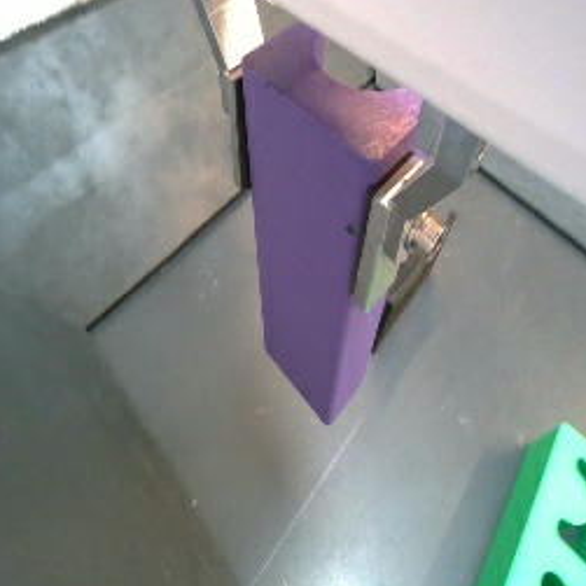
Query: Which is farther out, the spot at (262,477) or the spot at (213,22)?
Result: the spot at (262,477)
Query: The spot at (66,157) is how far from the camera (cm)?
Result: approximately 36.1 centimetres
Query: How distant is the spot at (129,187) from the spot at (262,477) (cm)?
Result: approximately 26.8 centimetres
